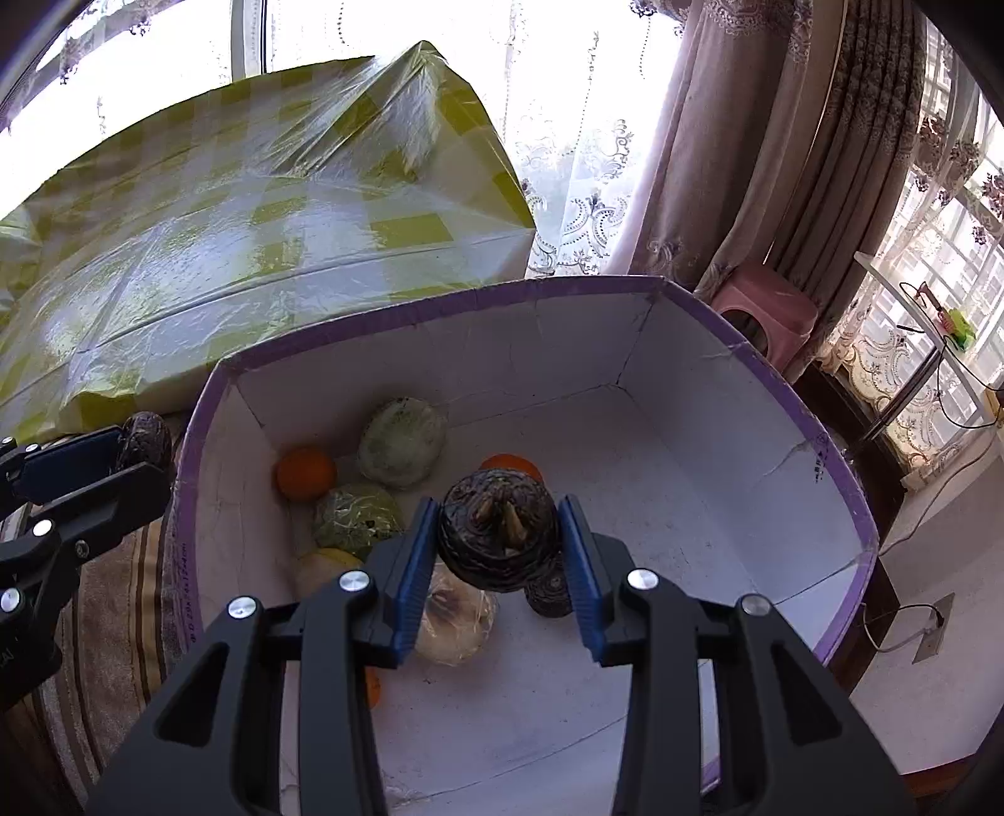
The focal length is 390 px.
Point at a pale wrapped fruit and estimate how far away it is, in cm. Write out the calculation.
Pixel: (402, 443)
Edge pixels: (365, 427), (439, 457)
Apparent size = sqrt((439 - 365)**2 + (457 - 427)**2) = 80 px
Physical size ~ 5.3 cm
Depth = focal length * physical size / apparent size = 390 * 5.3 / 80 = 25.8 cm
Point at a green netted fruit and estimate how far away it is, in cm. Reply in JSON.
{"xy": [358, 515], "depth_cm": 20.6}
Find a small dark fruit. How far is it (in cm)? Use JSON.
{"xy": [550, 590], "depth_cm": 20.2}
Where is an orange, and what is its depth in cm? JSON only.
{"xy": [305, 472], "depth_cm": 22.5}
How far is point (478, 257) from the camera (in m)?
0.247
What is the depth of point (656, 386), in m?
0.299
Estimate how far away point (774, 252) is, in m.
1.057
